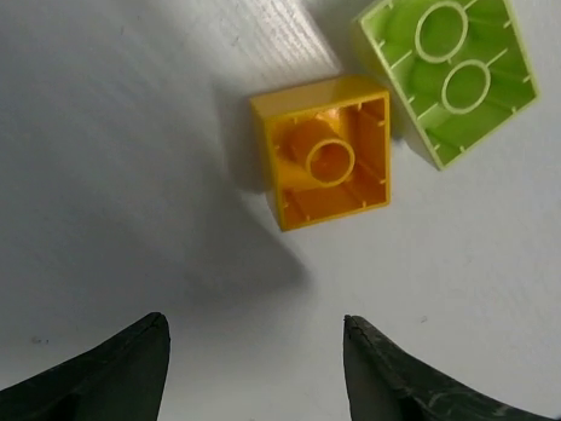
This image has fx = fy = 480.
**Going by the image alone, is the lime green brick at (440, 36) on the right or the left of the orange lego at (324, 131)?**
Right

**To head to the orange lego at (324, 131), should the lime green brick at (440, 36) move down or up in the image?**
Down

